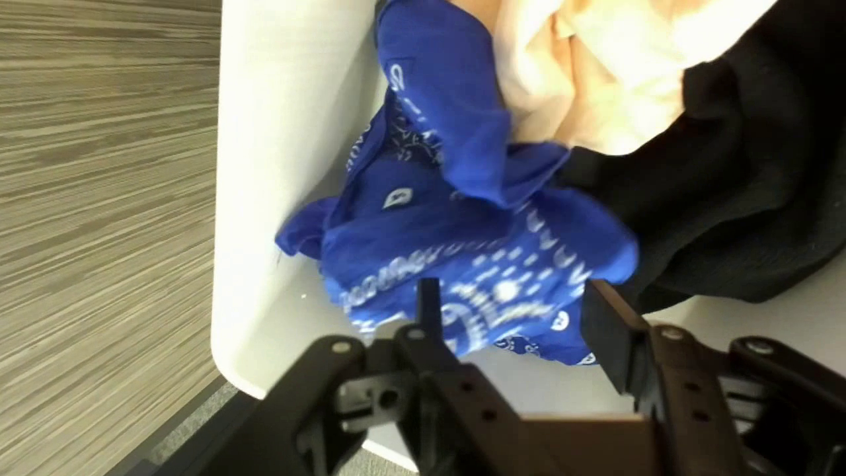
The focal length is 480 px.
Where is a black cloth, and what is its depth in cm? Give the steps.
Location: (727, 192)
Endpoints: (684, 79), (821, 266)
Size in the image = √((821 - 684)² + (266 - 79)²) = 232 px
Physical size ≈ 9.7 cm
Distance from the camera = focal length · physical size / size in the image = 480 · 9.7 / 232 = 20.1 cm
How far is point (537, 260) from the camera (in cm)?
19.6
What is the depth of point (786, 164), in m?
0.189
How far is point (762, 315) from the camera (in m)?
0.226
